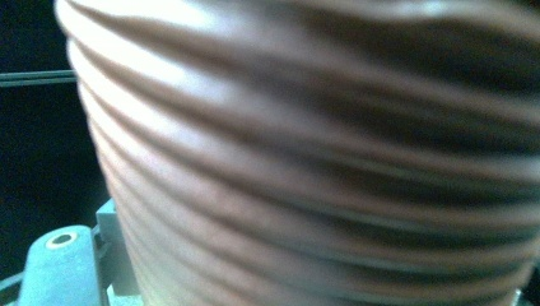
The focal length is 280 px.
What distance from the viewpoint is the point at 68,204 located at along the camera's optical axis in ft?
3.598

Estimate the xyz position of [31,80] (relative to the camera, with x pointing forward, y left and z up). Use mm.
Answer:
(927, 804, 242)

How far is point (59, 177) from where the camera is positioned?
1062 mm

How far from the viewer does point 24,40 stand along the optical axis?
0.888m

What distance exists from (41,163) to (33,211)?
0.184 m

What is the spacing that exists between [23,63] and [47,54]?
74 mm

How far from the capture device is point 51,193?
3.474ft

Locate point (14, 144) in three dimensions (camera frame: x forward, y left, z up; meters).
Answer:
(0.961, 0.891, 0.028)

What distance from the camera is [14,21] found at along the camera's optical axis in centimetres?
86.1

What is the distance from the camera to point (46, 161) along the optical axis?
1025mm

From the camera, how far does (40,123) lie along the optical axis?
0.982m

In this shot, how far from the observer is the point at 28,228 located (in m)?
1.035

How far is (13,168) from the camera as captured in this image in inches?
38.46

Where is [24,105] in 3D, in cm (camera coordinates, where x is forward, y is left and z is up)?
(94.0, 83.7, 16.3)

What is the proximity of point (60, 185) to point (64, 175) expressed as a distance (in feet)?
0.141
